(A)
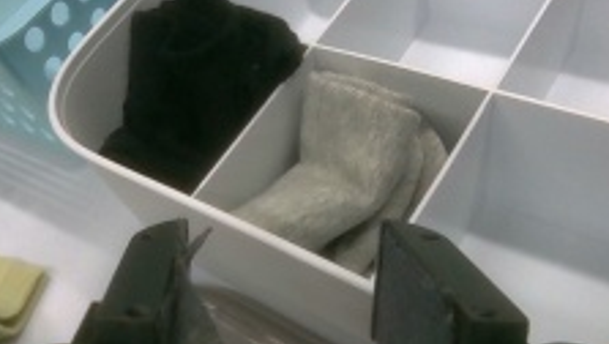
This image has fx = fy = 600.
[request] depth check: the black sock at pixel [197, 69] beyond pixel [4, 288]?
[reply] no
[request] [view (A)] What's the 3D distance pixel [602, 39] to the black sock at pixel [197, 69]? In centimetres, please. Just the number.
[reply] 15.2
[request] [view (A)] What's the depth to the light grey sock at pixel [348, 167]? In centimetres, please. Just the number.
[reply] 18.1
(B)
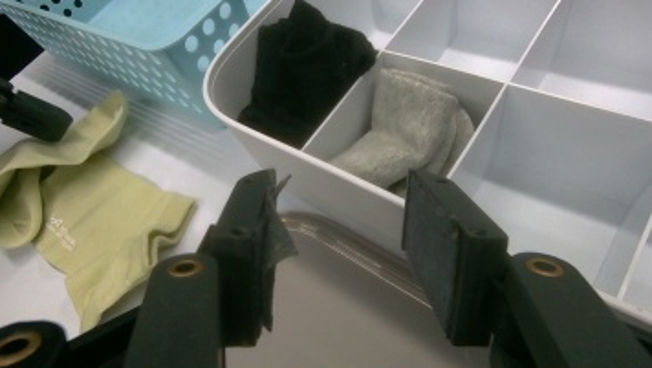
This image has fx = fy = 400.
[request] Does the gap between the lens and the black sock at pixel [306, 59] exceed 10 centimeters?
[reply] yes
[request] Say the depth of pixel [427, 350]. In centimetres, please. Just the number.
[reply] 17.1
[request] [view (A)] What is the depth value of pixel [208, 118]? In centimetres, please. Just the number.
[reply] 19.0
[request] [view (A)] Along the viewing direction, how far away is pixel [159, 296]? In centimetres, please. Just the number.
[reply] 7.5
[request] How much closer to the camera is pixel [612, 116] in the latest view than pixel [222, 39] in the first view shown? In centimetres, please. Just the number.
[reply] 3.0
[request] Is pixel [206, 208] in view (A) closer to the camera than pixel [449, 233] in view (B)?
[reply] no
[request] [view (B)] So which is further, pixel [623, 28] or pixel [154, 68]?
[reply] pixel [154, 68]
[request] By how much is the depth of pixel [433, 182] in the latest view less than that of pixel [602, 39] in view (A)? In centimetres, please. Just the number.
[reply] 14.2
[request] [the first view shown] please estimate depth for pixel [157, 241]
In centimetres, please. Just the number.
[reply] 9.2
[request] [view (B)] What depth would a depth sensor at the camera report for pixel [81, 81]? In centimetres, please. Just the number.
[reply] 35.3
